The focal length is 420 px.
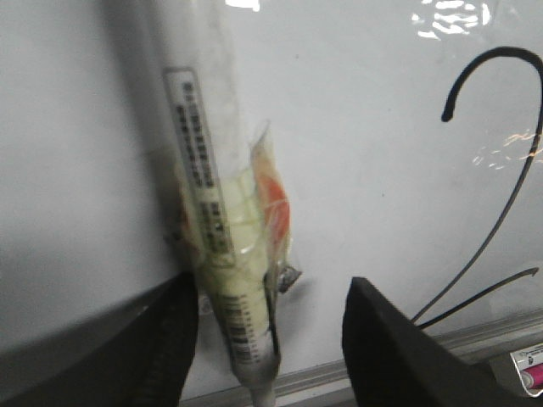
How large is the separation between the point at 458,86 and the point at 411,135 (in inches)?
0.73

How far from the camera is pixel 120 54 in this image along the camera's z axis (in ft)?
0.28

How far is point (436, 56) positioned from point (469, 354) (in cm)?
13.7

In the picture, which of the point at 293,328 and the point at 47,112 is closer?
the point at 47,112

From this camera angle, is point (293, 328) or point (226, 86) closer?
point (226, 86)

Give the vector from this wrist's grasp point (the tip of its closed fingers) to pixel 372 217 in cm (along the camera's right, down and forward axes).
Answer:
(3.2, -2.3, 1.5)

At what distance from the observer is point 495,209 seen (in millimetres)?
150

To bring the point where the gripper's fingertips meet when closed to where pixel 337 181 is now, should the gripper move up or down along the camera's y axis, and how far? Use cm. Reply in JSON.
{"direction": "up", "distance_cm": 3.4}

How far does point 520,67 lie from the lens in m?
0.12

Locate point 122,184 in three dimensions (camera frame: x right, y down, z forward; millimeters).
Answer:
(-35, 0, 98)

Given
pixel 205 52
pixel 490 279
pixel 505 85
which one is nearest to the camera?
pixel 205 52

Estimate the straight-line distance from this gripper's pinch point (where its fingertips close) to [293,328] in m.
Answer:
0.03

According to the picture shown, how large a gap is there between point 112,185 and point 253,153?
34mm

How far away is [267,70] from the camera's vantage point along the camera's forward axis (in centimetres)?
9.8

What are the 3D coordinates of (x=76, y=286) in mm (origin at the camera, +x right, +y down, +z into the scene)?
(-49, 25, 106)

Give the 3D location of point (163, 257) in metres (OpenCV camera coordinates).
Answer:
(-0.028, 0.019, 0.110)

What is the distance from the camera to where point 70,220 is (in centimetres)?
9.8

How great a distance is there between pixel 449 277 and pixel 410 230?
3.4cm

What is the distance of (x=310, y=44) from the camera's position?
99mm

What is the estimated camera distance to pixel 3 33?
0.08 metres

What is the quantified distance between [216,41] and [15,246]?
65mm

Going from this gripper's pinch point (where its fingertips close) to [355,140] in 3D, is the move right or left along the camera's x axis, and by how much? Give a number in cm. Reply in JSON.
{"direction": "right", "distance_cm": 2.4}

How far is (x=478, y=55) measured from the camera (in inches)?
4.61

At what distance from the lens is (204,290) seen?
104 millimetres

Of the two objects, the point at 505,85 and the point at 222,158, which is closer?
the point at 222,158

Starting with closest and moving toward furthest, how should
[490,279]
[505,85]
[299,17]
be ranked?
[299,17] → [505,85] → [490,279]

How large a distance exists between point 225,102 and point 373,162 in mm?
56
